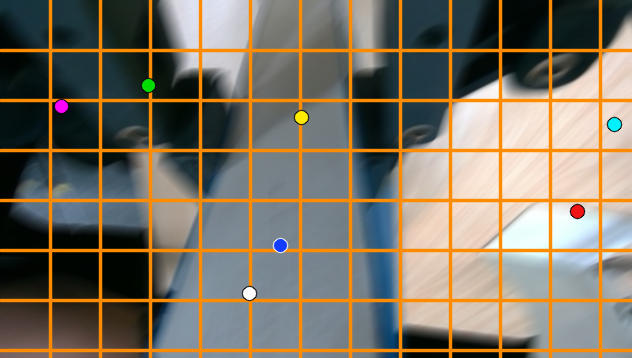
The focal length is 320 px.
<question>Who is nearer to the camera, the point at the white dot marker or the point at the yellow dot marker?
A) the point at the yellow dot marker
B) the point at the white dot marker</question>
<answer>B</answer>
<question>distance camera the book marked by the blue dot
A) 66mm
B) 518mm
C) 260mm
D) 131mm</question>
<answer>A</answer>
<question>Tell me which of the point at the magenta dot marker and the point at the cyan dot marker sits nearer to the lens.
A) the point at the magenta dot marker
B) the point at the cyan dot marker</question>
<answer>B</answer>
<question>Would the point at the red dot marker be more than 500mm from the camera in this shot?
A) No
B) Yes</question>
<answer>A</answer>
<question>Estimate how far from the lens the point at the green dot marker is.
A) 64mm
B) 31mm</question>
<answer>A</answer>
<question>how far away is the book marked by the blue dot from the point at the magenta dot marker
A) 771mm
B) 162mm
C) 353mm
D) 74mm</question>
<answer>C</answer>
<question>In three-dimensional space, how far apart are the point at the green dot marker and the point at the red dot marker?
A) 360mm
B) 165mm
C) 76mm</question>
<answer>A</answer>
